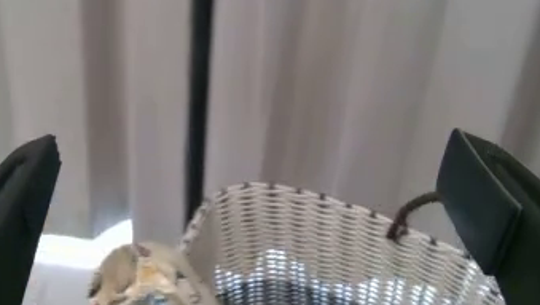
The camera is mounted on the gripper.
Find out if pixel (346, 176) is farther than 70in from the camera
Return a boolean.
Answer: False
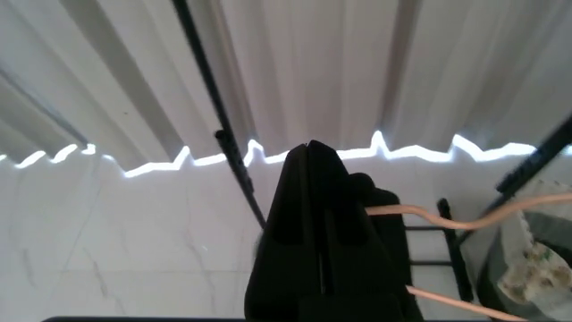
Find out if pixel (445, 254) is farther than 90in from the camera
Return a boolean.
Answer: False
